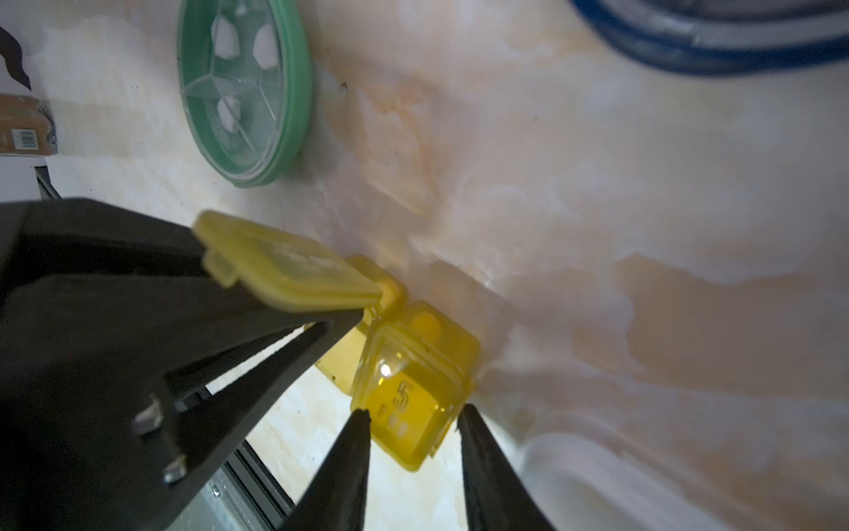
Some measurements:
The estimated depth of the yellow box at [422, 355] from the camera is four inches.
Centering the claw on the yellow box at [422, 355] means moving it zero inches right and one inch up.
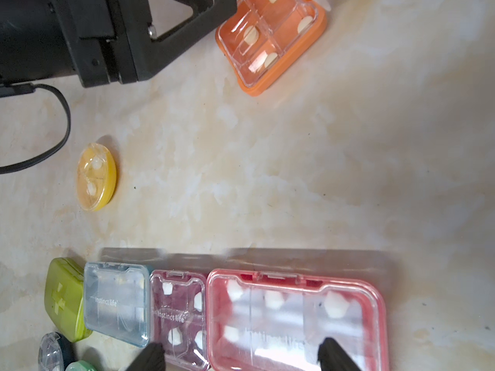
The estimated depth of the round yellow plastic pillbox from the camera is twelve inches.
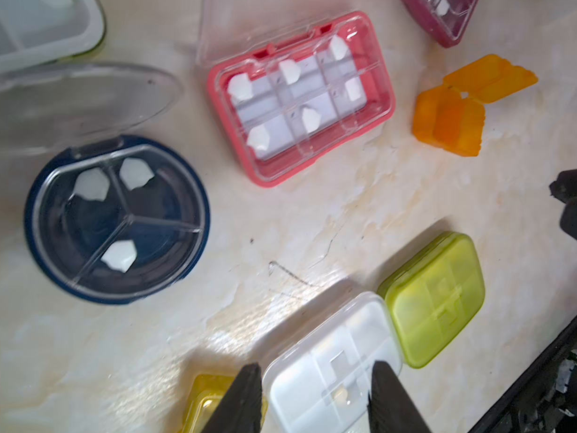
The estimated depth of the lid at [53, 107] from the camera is six inches.
